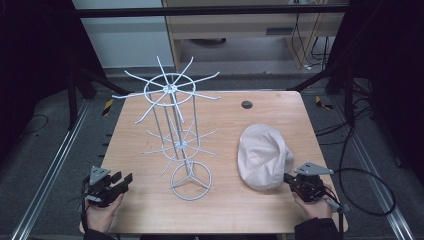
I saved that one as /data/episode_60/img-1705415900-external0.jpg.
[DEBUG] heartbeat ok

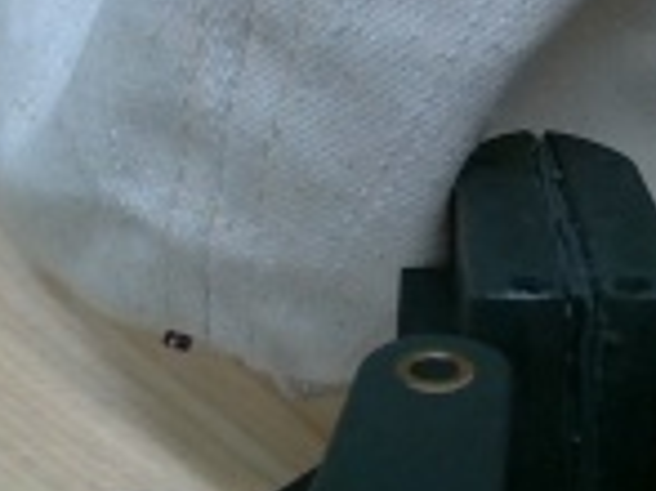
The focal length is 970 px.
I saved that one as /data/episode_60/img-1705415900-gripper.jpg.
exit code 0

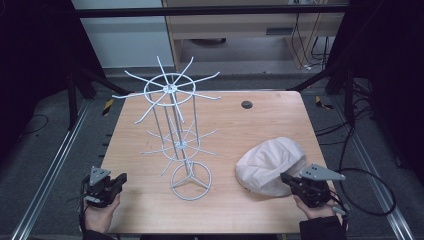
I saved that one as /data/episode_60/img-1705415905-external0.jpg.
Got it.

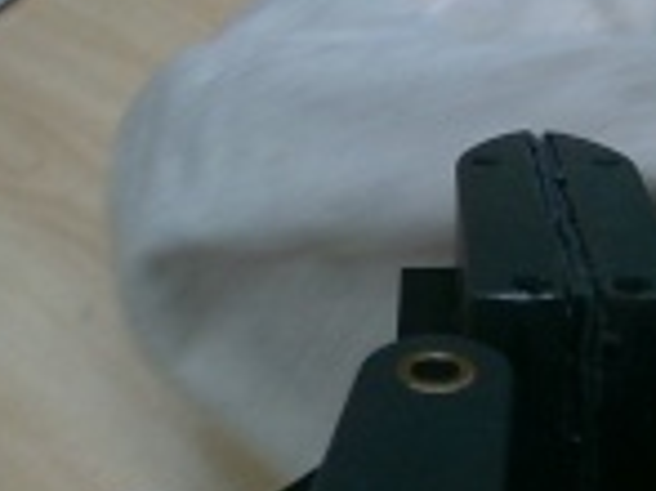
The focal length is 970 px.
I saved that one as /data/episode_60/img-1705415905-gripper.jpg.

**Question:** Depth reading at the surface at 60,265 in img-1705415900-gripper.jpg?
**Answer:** 15.4 centimeters

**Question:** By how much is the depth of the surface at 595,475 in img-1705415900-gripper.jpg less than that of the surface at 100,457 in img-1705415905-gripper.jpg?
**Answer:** 13.3 centimeters

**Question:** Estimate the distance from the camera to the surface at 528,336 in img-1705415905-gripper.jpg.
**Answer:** 8.1 centimeters

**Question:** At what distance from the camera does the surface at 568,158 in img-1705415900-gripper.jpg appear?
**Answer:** 10.9 centimeters

